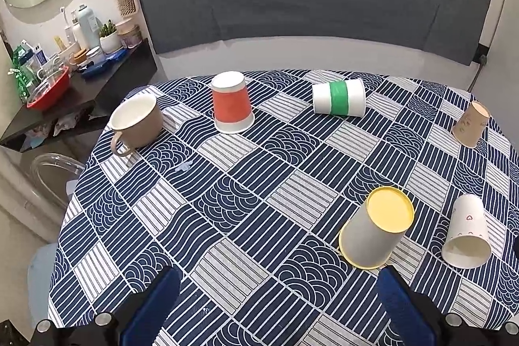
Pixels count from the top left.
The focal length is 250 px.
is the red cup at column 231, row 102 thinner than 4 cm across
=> Nope
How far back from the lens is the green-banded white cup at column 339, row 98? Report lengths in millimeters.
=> The camera is 384 mm from the green-banded white cup at column 339, row 98.
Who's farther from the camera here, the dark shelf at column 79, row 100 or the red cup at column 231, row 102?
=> The farther one is the dark shelf.
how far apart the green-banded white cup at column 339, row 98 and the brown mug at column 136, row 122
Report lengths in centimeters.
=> It's about 34.4 cm.
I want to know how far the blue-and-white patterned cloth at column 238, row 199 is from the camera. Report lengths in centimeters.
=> 34.1 cm, roughly.
